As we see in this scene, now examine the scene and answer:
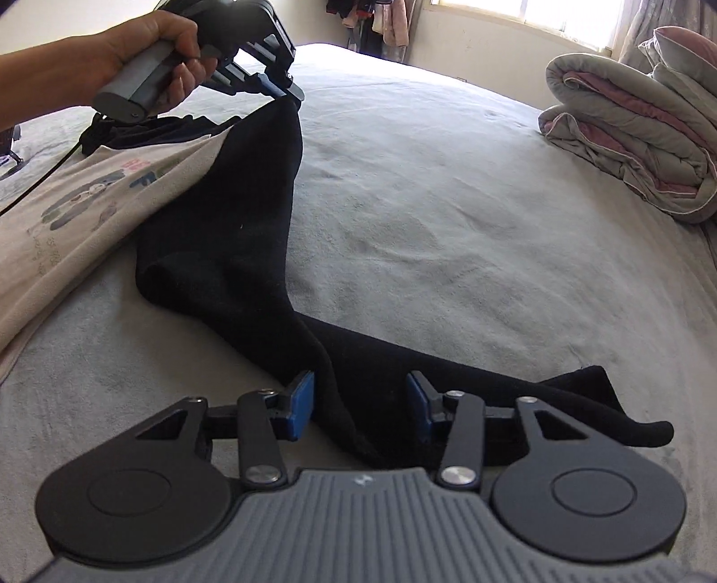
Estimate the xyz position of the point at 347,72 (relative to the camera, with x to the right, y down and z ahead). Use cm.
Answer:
(-4.3, -72.8, 90.4)

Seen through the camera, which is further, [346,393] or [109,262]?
[109,262]

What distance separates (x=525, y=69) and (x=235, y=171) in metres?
2.339

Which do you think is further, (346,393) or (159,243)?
(159,243)

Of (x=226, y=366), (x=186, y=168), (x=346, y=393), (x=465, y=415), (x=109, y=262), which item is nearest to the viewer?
(x=465, y=415)

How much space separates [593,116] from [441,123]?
392 millimetres

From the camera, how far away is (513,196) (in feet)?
1.152

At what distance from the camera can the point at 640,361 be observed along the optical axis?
18.7cm

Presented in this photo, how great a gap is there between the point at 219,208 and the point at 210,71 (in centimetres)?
12.9

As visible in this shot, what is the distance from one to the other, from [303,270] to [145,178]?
214 millimetres

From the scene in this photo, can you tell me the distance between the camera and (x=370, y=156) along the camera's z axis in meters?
0.380

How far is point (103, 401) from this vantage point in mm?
137

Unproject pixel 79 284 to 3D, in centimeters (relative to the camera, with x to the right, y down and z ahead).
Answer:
(-21.6, -1.0, 18.7)

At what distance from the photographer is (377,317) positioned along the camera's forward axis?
0.205 meters

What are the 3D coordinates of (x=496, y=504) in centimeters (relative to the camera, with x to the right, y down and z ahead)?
(2.3, 3.5, 4.5)

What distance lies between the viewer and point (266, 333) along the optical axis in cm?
15.4

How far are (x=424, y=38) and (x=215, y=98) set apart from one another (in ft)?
7.319

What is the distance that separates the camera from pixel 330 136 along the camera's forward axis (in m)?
0.422

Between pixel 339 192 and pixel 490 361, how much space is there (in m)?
0.208

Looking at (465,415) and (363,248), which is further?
(363,248)

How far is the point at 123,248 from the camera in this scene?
0.220m

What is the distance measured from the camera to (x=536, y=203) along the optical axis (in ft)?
1.140

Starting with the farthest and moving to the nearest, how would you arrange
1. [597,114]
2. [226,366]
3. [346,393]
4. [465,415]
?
[597,114] > [226,366] > [346,393] > [465,415]
